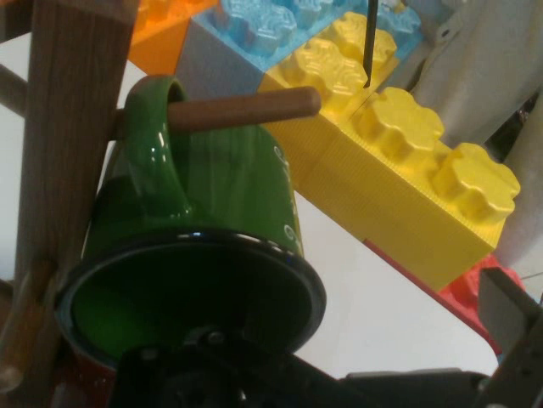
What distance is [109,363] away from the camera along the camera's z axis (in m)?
0.19

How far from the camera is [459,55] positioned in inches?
33.69

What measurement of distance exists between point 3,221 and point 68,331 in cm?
27.3

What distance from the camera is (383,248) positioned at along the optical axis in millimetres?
888

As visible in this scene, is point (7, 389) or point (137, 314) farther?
point (137, 314)

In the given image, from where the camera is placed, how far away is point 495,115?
0.93 m

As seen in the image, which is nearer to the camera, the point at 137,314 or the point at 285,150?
the point at 137,314

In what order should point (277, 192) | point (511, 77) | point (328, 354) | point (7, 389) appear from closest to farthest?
point (7, 389)
point (277, 192)
point (328, 354)
point (511, 77)

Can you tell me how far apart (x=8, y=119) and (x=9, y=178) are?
0.219 feet

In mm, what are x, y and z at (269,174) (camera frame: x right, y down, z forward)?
(-1, -11, 187)

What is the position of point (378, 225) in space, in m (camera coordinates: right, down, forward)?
(0.180, 0.038, 0.867)

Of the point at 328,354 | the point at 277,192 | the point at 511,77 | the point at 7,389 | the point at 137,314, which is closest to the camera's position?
the point at 7,389

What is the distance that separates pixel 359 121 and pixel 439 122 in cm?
13.3

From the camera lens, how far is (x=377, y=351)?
471 millimetres

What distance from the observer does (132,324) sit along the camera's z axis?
20.4cm

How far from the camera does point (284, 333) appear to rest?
0.648 feet

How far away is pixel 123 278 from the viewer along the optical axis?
0.672 feet

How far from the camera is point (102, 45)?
0.12 m

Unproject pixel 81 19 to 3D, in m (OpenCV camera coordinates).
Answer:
(-0.044, -0.042, 0.119)

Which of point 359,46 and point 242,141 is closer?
point 242,141

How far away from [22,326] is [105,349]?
0.126 feet

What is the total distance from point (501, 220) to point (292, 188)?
0.68 meters

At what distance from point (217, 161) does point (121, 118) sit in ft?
0.12
